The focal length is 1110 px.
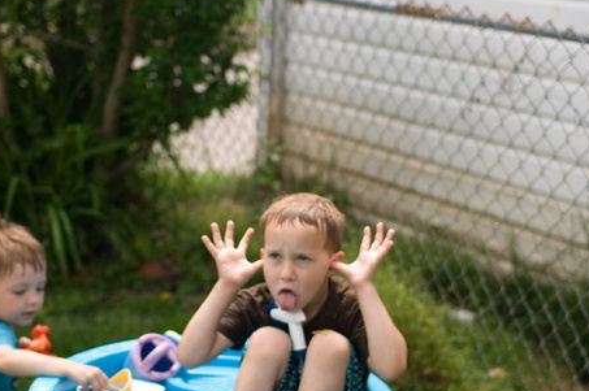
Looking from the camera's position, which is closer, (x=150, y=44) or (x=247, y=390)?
(x=247, y=390)

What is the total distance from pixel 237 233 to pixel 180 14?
1.14 metres

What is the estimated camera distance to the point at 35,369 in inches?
128

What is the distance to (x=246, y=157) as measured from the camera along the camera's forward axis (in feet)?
25.9

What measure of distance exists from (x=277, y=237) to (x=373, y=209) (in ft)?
10.9

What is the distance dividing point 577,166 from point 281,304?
7.94ft

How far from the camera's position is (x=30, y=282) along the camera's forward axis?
134 inches

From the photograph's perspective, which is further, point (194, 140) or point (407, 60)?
point (194, 140)

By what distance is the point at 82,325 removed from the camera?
15.8ft

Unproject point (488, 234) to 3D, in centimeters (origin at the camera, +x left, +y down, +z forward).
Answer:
(-97, 20, 554)

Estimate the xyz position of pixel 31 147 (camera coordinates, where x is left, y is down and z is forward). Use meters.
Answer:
(1.32, -0.24, 5.57)

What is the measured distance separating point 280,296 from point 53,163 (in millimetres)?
2807

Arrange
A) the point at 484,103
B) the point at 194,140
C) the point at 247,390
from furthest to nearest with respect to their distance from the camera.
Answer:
the point at 194,140 > the point at 484,103 > the point at 247,390

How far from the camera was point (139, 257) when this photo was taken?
561cm

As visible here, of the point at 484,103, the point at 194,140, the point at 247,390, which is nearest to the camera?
the point at 247,390

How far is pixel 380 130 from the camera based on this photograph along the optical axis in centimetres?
621

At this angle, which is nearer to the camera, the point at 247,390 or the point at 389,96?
the point at 247,390

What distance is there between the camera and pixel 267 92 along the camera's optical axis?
7.04 metres

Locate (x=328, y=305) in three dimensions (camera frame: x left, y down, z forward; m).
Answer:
(-0.10, 0.32, 3.21)

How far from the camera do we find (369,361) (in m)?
3.04

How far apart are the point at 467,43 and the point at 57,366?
10.1 ft

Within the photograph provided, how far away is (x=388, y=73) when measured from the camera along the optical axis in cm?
613

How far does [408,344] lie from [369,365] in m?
1.42
